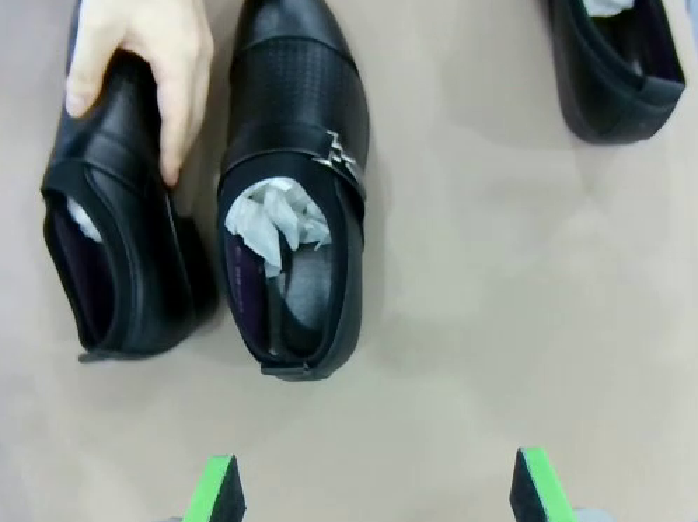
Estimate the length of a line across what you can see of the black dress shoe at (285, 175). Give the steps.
Physical size ≈ 7.5 cm
Opposite edges: (224, 173), (362, 179)
Size in the image = √((362 − 224)² + (179 − 173)²) = 138 px
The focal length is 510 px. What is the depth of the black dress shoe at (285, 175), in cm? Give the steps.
Distance from the camera = focal length × physical size / size in the image = 510 × 7.5 / 138 = 27.7 cm
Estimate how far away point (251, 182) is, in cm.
24.6
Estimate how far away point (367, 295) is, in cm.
34.7
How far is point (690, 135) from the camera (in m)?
0.31
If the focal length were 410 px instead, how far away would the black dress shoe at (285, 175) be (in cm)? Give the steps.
Distance from the camera = focal length × physical size / size in the image = 410 × 7.5 / 138 = 22.3 cm
